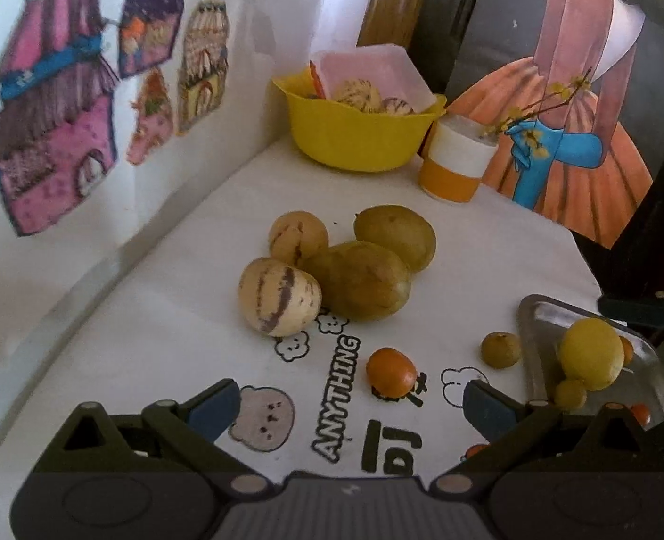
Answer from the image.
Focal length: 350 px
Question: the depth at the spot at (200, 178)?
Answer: Along the camera's viewing axis, the spot at (200, 178) is 0.292 metres out.

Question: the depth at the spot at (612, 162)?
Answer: Along the camera's viewing axis, the spot at (612, 162) is 0.605 metres out.

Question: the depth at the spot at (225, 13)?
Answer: Along the camera's viewing axis, the spot at (225, 13) is 0.213 metres out.

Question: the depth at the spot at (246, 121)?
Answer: Along the camera's viewing axis, the spot at (246, 121) is 0.349 metres out.

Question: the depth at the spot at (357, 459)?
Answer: Along the camera's viewing axis, the spot at (357, 459) is 0.159 metres out.

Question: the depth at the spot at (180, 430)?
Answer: Along the camera's viewing axis, the spot at (180, 430) is 0.079 metres out.

